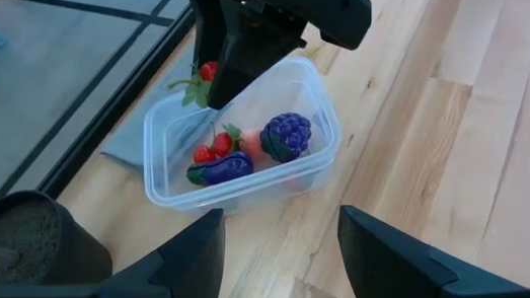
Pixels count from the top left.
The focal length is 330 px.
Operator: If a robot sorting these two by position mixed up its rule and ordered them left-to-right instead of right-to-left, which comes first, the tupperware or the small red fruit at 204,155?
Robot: The small red fruit.
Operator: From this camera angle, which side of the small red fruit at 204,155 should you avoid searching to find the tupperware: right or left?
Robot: Left.
